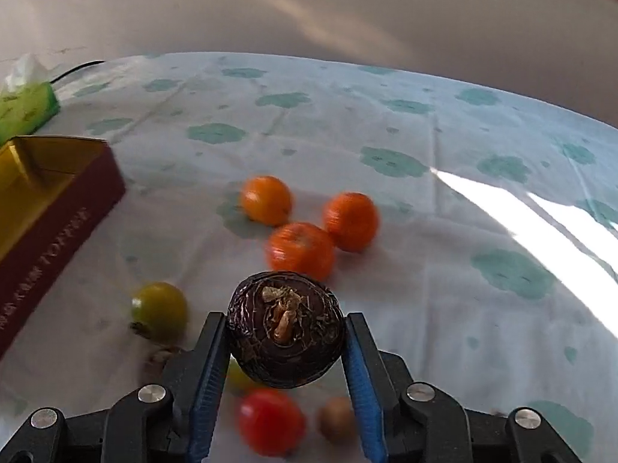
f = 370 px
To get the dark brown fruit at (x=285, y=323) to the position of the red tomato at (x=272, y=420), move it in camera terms 0.01 m to the left, 0.06 m down and 0.04 m forward.
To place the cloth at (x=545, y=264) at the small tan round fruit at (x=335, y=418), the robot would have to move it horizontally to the left in the image.
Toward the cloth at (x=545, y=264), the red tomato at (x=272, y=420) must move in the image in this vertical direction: up.
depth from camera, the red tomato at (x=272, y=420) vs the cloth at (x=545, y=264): closer
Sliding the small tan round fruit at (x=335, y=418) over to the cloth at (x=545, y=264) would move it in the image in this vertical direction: up.
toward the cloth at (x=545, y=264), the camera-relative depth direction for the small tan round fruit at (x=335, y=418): farther
